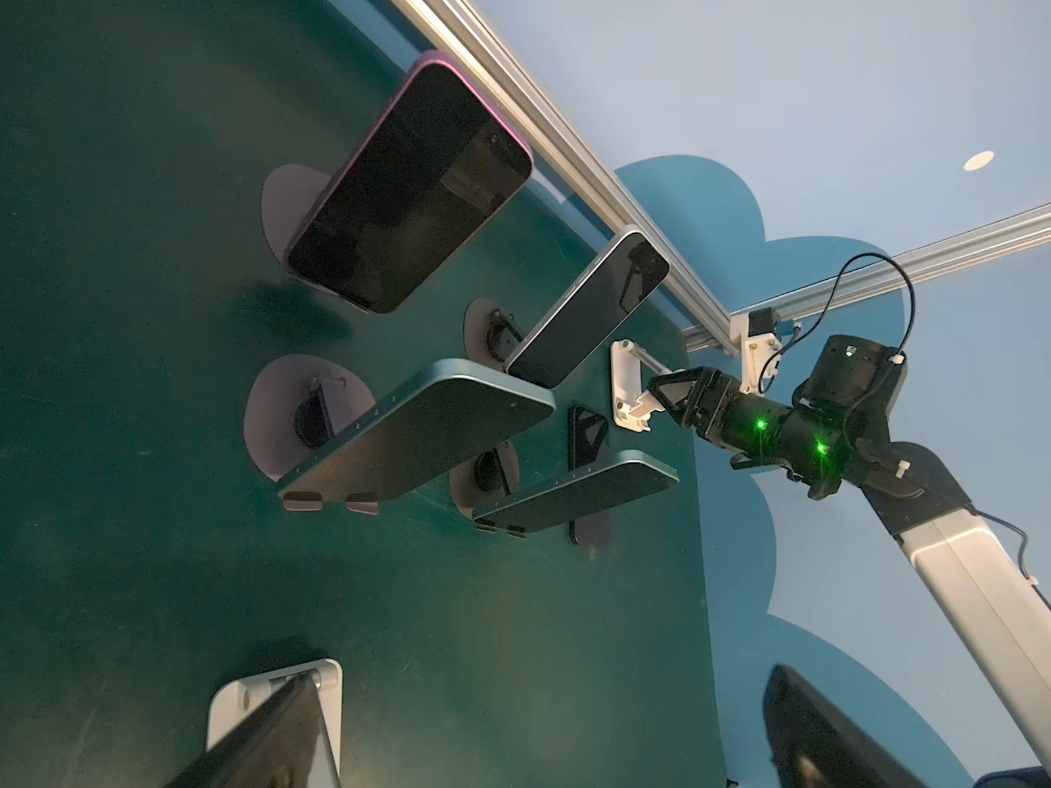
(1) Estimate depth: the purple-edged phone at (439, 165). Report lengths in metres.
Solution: The camera is 0.220 metres from the purple-edged phone at (439, 165).
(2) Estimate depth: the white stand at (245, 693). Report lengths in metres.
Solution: The camera is 0.226 metres from the white stand at (245, 693).
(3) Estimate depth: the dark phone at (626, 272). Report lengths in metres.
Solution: The camera is 0.328 metres from the dark phone at (626, 272).
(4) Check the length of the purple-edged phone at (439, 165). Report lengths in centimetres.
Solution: It's about 14.0 centimetres long.
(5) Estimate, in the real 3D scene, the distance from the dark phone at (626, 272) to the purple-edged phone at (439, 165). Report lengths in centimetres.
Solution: 15.8 centimetres
